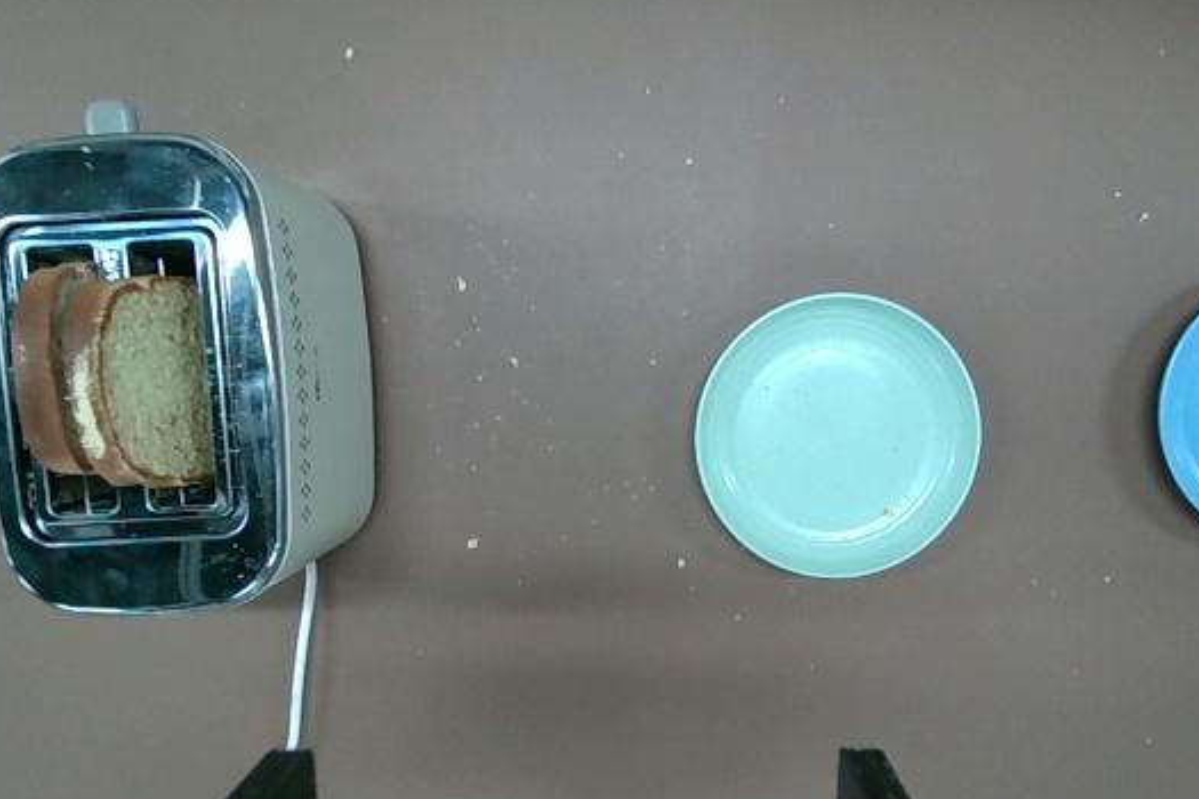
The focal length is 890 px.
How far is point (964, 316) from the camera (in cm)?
62.8
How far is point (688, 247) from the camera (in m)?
0.62
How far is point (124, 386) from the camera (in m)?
0.42
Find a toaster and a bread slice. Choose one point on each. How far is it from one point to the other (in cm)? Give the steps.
Toaster: pixel (122, 199), depth: about 44.2 cm
Bread slice: pixel (133, 329), depth: about 42.7 cm
Difference across the image: about 6.9 cm
Depth difference = 44.2 - 42.7 = 1.5 cm
Total distance = sqrt(difference across the image^2 + depth difference^2) = sqrt(6.9^2 + 1.5^2) = 7.1 cm
